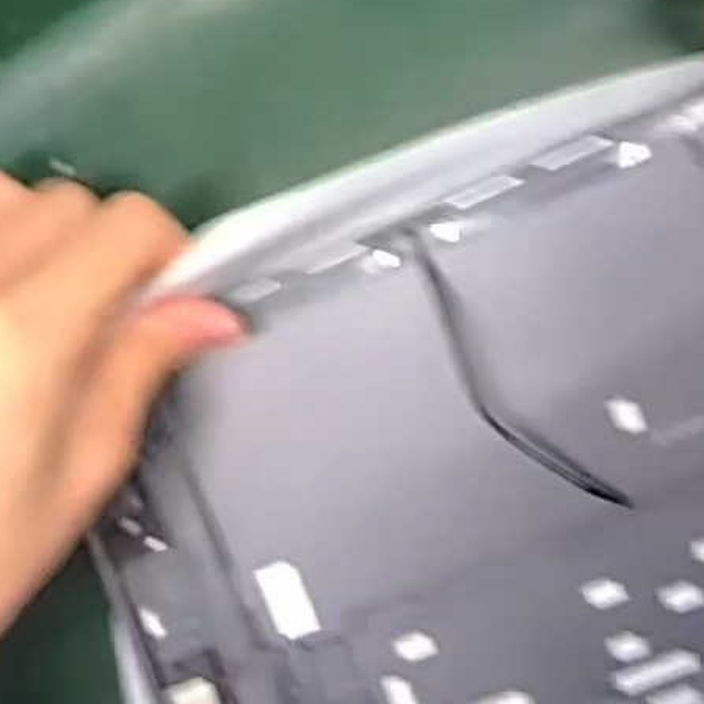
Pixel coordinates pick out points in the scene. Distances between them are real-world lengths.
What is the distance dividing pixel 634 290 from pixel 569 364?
29 mm

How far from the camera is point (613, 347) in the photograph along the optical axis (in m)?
0.307

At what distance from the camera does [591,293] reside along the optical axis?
0.306m

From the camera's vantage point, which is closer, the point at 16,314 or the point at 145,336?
the point at 16,314

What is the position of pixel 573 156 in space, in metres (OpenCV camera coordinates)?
(0.065, -0.057, 0.296)

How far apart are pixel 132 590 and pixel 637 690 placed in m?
0.155

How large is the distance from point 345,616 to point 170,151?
153 mm

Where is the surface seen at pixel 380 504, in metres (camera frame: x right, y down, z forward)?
(0.009, 0.045, 0.326)

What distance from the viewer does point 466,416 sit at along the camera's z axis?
12.49 inches

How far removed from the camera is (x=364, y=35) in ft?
1.023

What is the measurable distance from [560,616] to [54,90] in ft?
0.734

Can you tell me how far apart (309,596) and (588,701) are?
0.088 meters

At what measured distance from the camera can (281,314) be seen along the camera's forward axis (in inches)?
12.70

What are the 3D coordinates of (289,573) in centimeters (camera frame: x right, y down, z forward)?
(-1.8, 6.6, 33.4)

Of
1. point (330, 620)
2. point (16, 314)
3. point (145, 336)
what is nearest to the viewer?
point (16, 314)

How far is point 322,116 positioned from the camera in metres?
0.320

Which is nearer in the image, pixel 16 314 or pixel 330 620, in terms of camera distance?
pixel 16 314

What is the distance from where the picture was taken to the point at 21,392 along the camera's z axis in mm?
262

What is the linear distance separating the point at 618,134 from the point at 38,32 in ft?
0.605

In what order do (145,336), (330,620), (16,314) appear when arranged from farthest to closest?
(330,620) → (145,336) → (16,314)

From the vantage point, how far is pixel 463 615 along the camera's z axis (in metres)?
0.326

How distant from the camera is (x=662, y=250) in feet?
0.983
